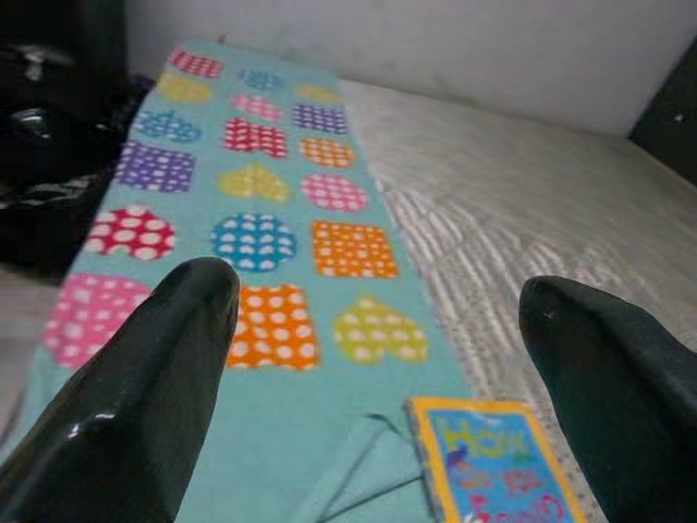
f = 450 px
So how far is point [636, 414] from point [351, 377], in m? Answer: 0.459 meters
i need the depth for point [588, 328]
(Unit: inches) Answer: 3.0 inches
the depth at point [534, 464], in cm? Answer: 47.7 centimeters
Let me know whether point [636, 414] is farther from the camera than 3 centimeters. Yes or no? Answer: Yes
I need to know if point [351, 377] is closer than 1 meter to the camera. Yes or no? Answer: Yes
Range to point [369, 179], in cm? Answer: 90.0 centimeters
